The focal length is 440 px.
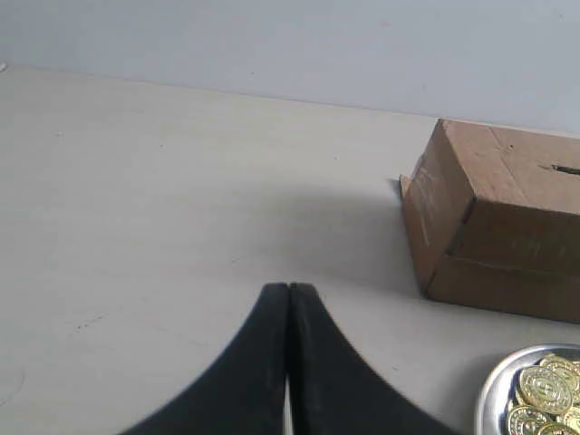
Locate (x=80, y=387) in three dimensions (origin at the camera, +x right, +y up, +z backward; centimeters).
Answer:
(-12.7, -11.6, -27.5)

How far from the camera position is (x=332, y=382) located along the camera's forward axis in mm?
72

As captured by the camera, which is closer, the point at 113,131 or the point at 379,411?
the point at 379,411

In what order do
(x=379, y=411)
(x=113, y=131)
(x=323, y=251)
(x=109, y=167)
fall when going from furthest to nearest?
(x=113, y=131), (x=109, y=167), (x=323, y=251), (x=379, y=411)

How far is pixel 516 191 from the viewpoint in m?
0.322

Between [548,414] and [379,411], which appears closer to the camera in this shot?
[379,411]

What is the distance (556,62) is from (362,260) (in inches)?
18.43

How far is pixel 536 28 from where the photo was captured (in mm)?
612

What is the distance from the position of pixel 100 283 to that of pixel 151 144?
0.217m

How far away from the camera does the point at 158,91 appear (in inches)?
25.13

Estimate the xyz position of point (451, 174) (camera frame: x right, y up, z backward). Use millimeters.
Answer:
(130, 18, -356)

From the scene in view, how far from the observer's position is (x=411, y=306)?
0.362m

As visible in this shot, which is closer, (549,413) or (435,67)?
(549,413)

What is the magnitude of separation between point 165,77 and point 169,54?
35 millimetres

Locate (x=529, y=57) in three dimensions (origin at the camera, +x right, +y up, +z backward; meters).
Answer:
(0.341, 0.197, -0.636)

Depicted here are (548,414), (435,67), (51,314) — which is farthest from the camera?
(435,67)

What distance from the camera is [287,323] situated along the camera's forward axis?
95 millimetres

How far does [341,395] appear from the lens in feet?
0.225

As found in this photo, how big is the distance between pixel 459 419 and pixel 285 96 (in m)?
0.495

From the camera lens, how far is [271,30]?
24.12 inches

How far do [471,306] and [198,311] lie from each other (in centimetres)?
21.9

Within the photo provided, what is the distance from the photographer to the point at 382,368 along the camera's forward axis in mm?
311

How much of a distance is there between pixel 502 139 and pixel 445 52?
283 mm
